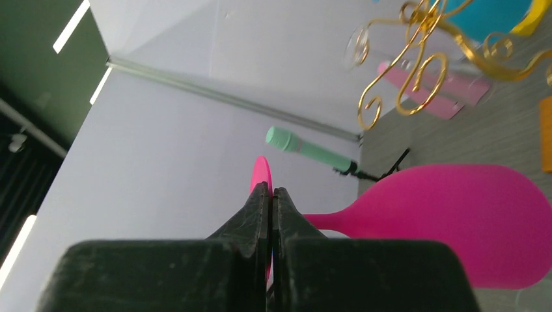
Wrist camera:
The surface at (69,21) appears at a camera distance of 153.8 cm.
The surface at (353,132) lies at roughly 110.7 cm from the camera.
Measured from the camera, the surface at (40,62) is 159.4 cm away.
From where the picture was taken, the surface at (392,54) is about 71.3 cm away.
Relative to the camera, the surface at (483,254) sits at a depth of 16.0 cm.
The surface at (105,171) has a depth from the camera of 84.4 cm.
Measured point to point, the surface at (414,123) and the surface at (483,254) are 67.5 cm apart.
